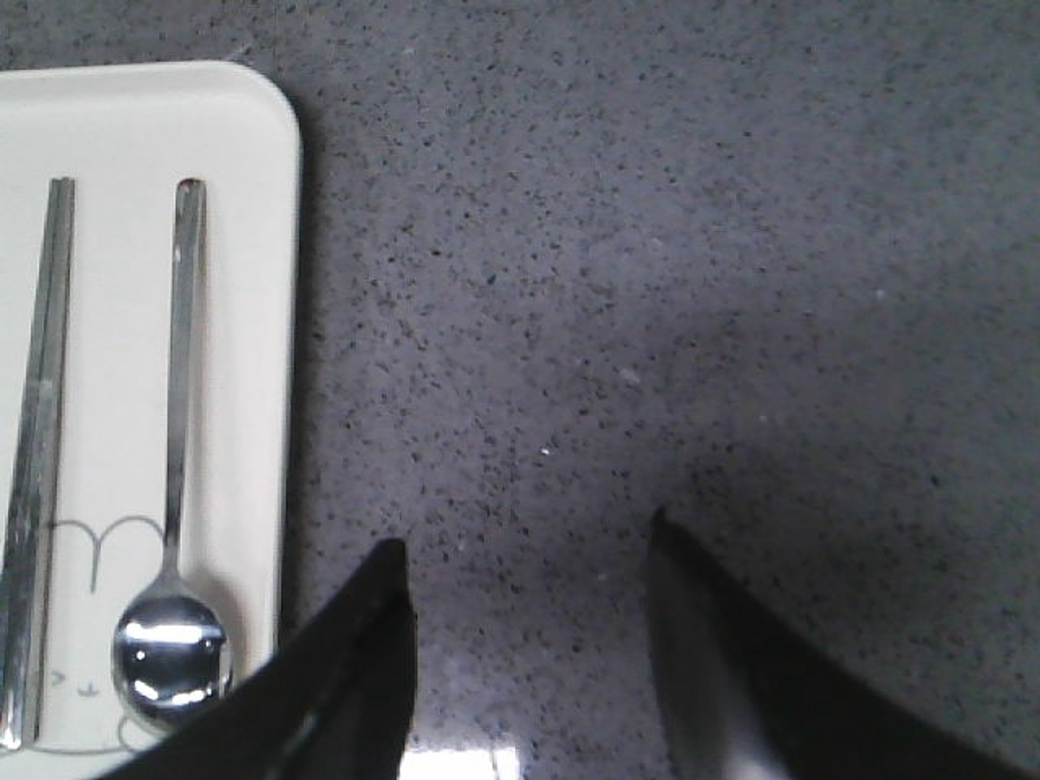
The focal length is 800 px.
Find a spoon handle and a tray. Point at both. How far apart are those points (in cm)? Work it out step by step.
Spoon handle: pixel (189, 220), depth ≈ 28.1 cm
Tray: pixel (124, 129), depth ≈ 29.2 cm
Difference across the image ≈ 4.5 cm
Depth difference = 29.2 − 28.1 = 1.1 cm
Straight-line distance = √(difference across the image² + depth difference²) = √(4.5² + 1.1²) = 4.6 cm
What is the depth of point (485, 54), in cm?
29.7
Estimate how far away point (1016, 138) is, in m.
0.278
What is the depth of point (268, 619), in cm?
23.8
